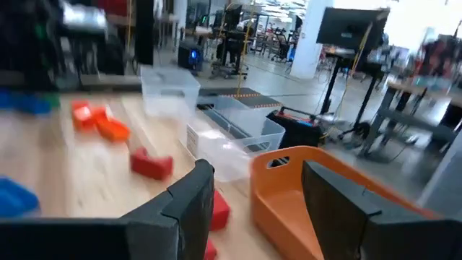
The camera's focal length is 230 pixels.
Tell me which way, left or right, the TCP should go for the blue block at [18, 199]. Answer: left
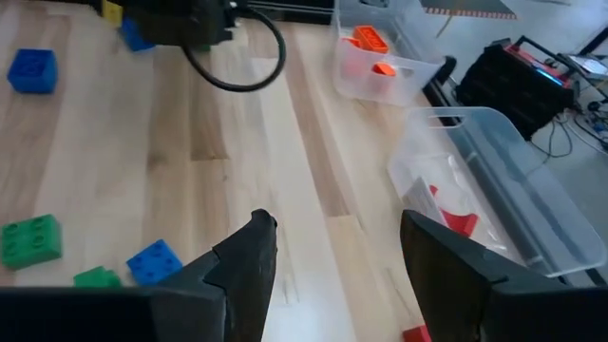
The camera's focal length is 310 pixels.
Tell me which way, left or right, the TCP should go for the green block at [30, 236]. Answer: left
